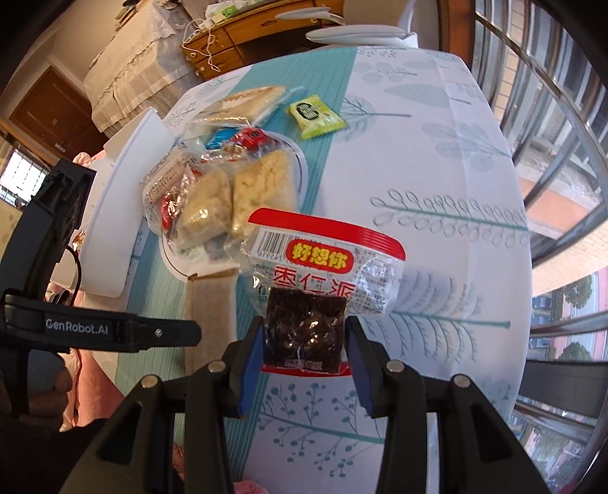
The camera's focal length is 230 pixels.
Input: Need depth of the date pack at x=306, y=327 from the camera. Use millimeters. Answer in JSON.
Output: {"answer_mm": 104}
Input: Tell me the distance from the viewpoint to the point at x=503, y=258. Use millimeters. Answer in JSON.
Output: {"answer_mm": 140}
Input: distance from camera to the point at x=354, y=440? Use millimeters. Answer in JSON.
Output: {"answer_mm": 134}
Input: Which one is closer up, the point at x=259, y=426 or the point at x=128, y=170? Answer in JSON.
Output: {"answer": "point at x=259, y=426"}
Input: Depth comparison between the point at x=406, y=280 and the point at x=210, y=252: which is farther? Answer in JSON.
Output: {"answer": "point at x=210, y=252"}
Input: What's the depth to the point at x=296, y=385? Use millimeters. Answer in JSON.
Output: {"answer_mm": 161}
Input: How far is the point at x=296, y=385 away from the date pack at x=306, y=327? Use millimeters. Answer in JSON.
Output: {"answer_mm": 86}
